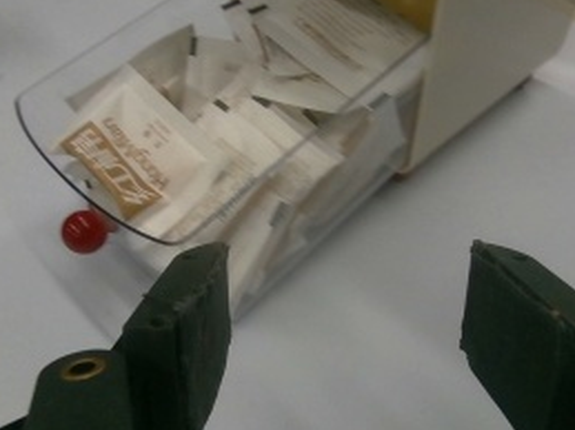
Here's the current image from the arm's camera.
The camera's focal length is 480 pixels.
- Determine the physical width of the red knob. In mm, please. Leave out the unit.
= 16
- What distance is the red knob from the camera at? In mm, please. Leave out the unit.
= 181
